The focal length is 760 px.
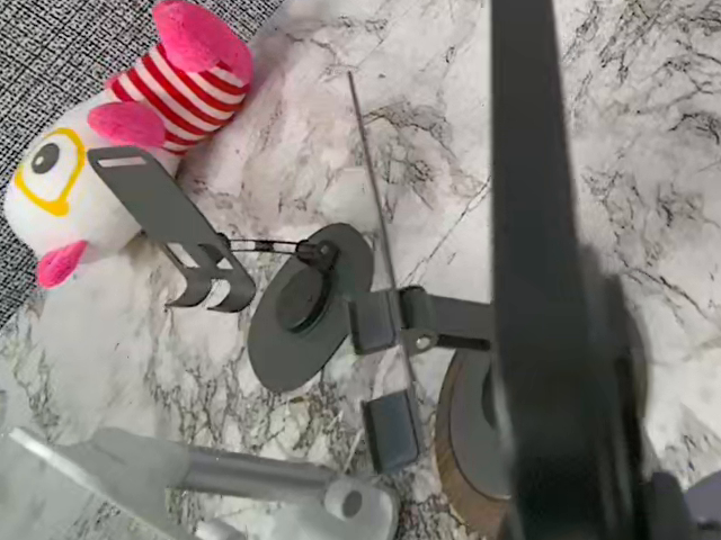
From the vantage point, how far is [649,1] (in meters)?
0.34

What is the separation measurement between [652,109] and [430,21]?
7.84 inches

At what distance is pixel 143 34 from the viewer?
2.304 feet

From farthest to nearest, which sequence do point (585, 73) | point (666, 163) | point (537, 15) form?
point (585, 73) > point (666, 163) > point (537, 15)

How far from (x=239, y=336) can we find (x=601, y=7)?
0.859ft

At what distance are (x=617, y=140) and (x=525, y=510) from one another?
28.3 cm

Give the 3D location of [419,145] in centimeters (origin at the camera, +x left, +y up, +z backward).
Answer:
(-3.2, 6.5, -42.7)

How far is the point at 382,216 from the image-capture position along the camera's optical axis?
16.72 inches

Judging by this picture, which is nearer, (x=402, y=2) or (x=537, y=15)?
(x=537, y=15)

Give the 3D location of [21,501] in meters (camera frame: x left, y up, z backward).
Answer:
(0.183, -0.116, -0.552)

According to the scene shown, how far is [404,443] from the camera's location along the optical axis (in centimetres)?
25.3

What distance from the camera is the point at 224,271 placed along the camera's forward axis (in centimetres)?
39.2

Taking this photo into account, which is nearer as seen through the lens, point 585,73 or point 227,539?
point 227,539

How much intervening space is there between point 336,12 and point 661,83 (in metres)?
0.32

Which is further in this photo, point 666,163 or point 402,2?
point 402,2

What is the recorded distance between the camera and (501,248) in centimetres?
6.4

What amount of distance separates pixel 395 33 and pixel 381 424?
0.995ft

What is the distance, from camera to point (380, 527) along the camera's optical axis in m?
0.33

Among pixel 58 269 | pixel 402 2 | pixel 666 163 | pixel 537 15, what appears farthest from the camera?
pixel 58 269

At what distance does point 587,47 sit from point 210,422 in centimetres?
26.7

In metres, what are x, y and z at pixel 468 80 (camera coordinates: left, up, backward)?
(-0.058, 0.099, -0.421)

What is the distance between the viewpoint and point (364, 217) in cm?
43.5

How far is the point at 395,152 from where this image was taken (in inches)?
17.31
